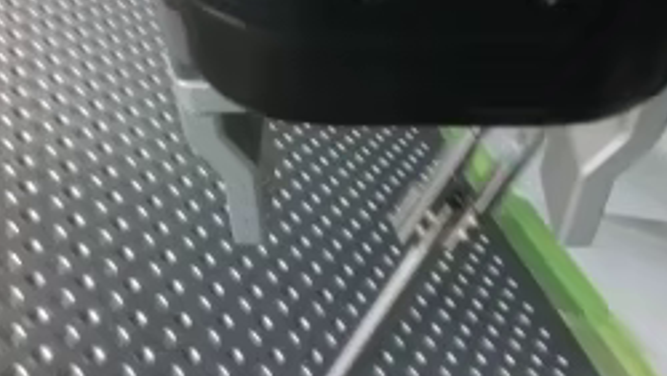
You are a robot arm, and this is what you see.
(1) Is the spot at pixel (x=302, y=321) out past 20 centimeters from the camera?
Solution: Yes.
(2) The slim post at (x=377, y=318) is it farther from camera than the spot at pixel (x=521, y=260)?
Solution: No.
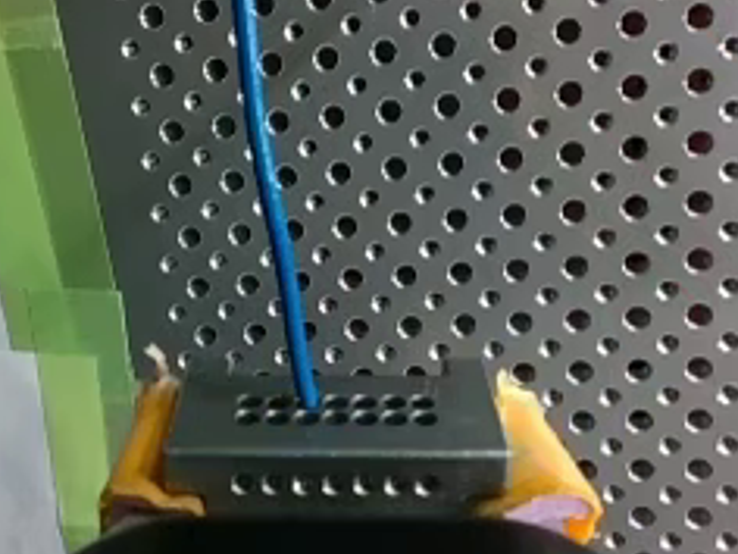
(3) Is the spot at pixel (x=595, y=129) out past 51 centimeters from the camera?
Solution: No.
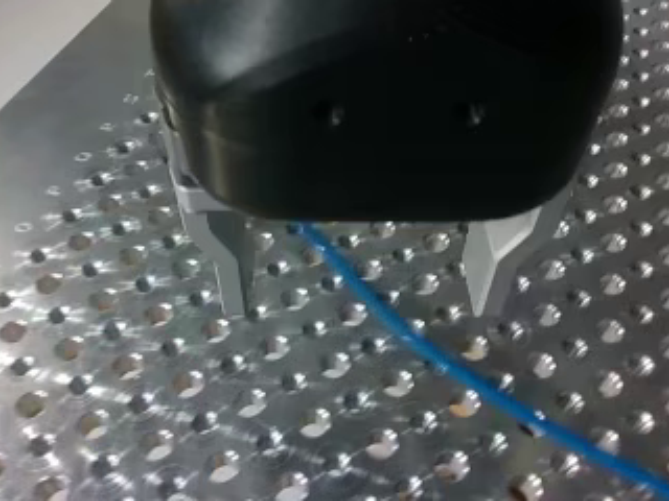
(4) Is the spot at pixel (x=636, y=53) out past 20 centimeters from the camera?
Solution: Yes.
